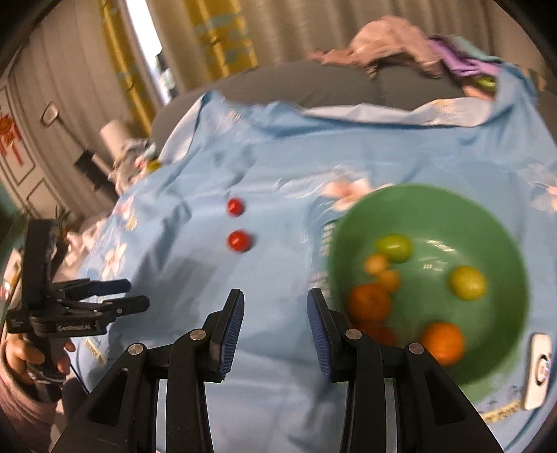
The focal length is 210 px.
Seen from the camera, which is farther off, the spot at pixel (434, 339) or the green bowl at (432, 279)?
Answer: The green bowl at (432, 279).
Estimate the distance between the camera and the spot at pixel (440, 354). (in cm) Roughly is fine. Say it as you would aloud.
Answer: Twelve centimetres.
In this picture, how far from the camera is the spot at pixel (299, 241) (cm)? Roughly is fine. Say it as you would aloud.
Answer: Twenty-nine centimetres.
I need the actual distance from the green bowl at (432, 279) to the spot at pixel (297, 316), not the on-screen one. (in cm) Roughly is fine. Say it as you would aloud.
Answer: Sixteen centimetres.
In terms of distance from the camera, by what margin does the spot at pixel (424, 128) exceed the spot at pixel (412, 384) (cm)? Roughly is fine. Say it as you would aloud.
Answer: Thirty-four centimetres.
